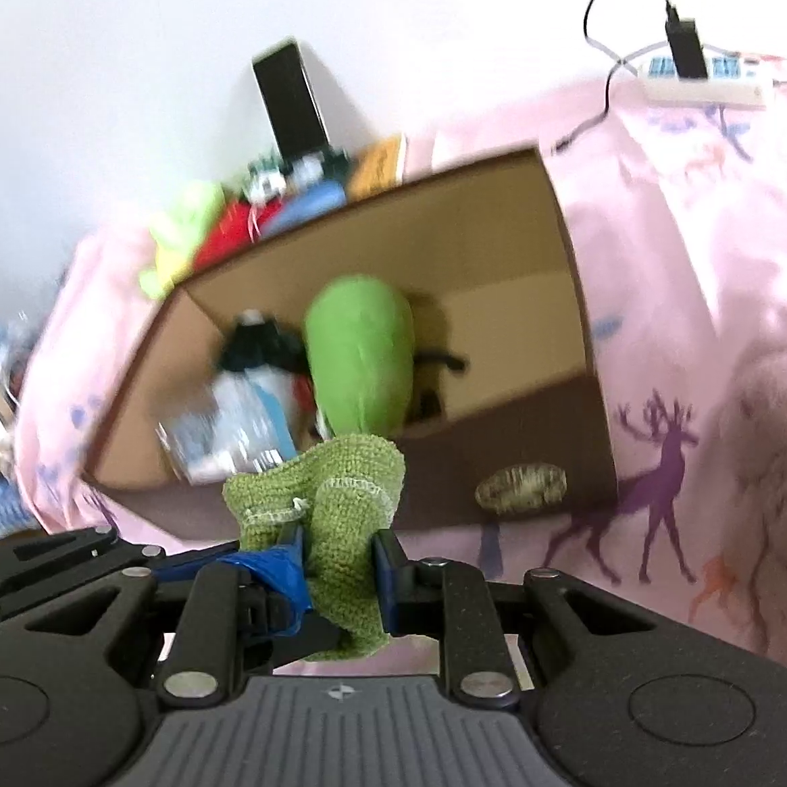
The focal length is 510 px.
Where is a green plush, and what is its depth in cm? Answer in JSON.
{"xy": [357, 327], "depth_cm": 31.9}
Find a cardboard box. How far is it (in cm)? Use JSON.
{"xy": [473, 241], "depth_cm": 34.3}
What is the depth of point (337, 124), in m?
0.619
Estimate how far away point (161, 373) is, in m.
0.392
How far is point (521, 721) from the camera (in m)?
0.049
